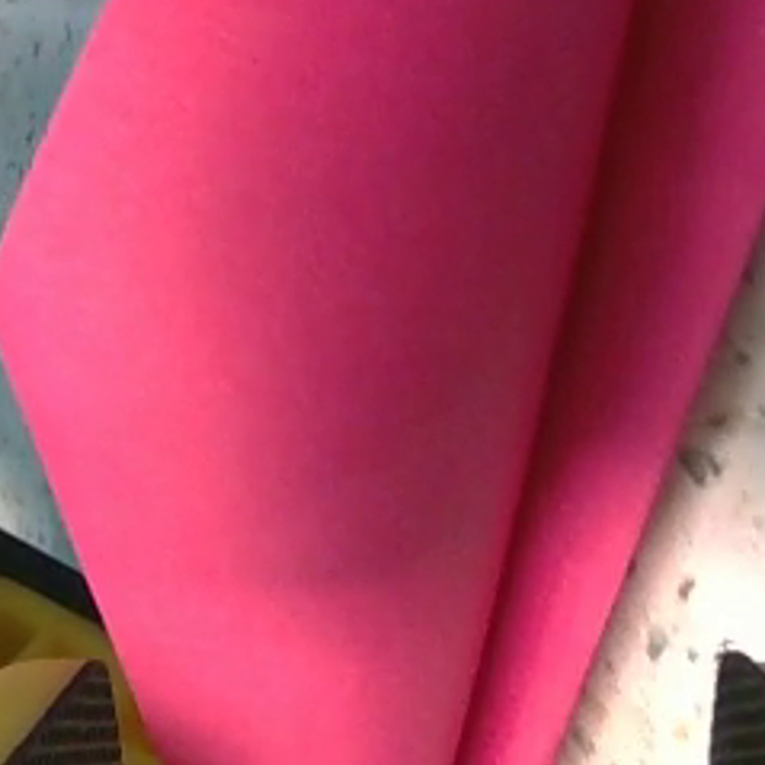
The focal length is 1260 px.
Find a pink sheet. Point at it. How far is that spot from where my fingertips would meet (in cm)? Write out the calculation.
Where the fingertips would meet: pixel (417, 725), depth ~ 9.3 cm
Pink sheet: pixel (376, 244), depth ~ 9.5 cm
Forward = object depth - fingertip depth = 9.5 - 9.3 = 0.2 cm
Right of the fingertips ~ -0.3 cm
Down from the fingertips ~ -3.6 cm
Distance = sqrt(forward**2 + right**2 + down**2) = sqrt(0.2**2 + (-0.3)**2 + (-3.6)**2) = 3.6 cm
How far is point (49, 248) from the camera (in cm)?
10.0
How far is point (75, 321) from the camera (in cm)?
10.2
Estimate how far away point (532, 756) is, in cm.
12.4
